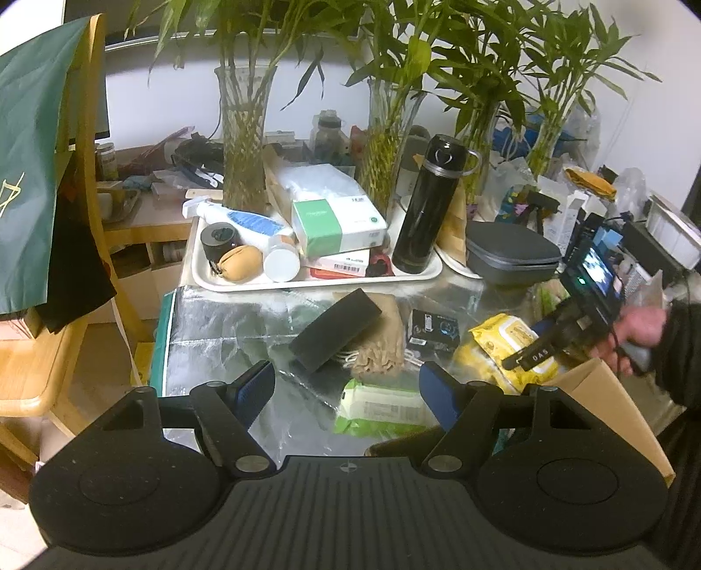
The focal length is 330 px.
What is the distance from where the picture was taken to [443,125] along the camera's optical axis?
1.02 metres

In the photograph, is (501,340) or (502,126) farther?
(502,126)

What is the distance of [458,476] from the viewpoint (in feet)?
0.18

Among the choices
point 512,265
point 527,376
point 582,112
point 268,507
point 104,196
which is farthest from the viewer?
point 582,112

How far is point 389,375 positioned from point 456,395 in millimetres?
308

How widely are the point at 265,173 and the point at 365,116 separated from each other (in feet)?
2.03

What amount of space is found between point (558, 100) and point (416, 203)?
1.697 ft

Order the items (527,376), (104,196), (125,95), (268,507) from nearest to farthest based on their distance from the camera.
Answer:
(268,507) → (527,376) → (104,196) → (125,95)

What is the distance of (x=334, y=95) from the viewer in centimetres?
91.1

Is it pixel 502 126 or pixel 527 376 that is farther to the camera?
pixel 502 126

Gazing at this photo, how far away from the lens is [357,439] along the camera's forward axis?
333 millimetres

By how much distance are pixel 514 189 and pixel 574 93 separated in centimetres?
32.3

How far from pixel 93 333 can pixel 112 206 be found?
452 millimetres

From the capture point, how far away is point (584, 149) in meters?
1.03

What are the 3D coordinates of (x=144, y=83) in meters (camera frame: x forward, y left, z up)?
(0.706, 0.639, 0.652)

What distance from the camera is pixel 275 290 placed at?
18.77 inches

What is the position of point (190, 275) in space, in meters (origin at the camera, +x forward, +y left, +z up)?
(0.463, 0.246, 0.026)

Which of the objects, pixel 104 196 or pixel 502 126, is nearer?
pixel 104 196

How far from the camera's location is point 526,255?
0.53 meters

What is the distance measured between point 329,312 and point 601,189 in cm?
88.7

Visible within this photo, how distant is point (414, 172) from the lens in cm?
87.3

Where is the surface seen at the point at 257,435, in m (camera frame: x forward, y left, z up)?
(0.314, 0.097, -0.153)

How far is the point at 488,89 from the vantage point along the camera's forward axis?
19.87 inches
